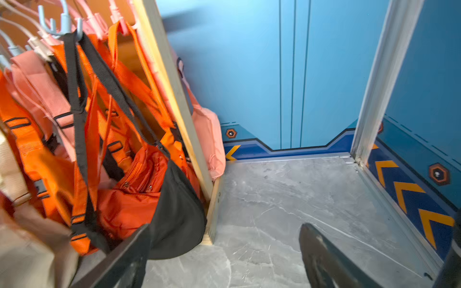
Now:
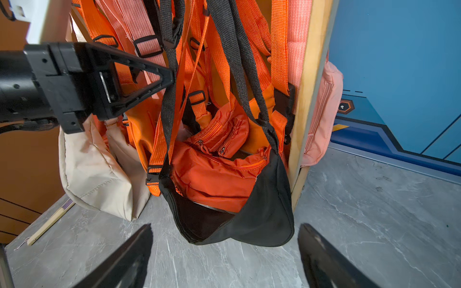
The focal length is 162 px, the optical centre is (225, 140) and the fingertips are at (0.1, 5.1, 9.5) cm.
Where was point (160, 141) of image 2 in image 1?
[81, 187]
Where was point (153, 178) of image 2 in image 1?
[78, 229]
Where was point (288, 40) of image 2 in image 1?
[164, 99]
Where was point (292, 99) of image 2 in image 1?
[178, 129]
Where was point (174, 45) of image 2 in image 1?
[81, 111]
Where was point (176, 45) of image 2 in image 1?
[82, 111]
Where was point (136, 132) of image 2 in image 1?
[52, 186]
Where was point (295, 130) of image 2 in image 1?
[187, 148]
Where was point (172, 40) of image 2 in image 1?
[79, 109]
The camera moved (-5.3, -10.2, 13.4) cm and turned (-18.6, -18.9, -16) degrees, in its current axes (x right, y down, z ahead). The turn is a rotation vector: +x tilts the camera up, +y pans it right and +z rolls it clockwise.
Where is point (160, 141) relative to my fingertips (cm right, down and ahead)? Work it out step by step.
Same point in image 1: (81, 187)
Lens distortion: small, but non-square pixels can throw off triangulation
Depth by eye ≈ 26.7 cm
Right of the camera = (x − centre x) × depth / focal length = (160 − 225) × 26.7 / 162 = -10.7 cm
Down from the camera = (y − centre y) × depth / focal length = (141 − 140) × 26.7 / 162 = 0.2 cm
Offset = (right, down, depth) − fingertips = (-10.7, 0.2, 26.7) − (0.1, 5.1, 9.5) = (-10.8, -4.9, 17.2) cm
If I closed now, would that point be between the fingertips? no
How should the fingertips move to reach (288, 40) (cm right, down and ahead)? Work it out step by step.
Same point in image 1: (164, 99)
Lens distortion: small
Without the rotation = (164, 99) rotated by (18.6, 18.9, 16) degrees = (238, 30)
Parallax in x = 238 − 288 = -50 px
Pixels from centre = 238 − 225 = 13 px
Depth = (focal length × move right − pixels from centre × move ahead) / parallax = (162 × (-5.3) − 13 × 13.4) / (-50) = (-858.6 − 174.2) / (-50) = -1032.8 / (-50) = 20.7 cm
Right of the camera ≈ 8.1 cm
Down from the camera ≈ -12.0 cm
Offset = (right, down, depth) − fingertips = (8.1, -12.0, 20.7) − (0.1, 5.1, 9.5) = (8.0, -17.1, 11.2) cm
If I closed now, would that point be between the fingertips? no
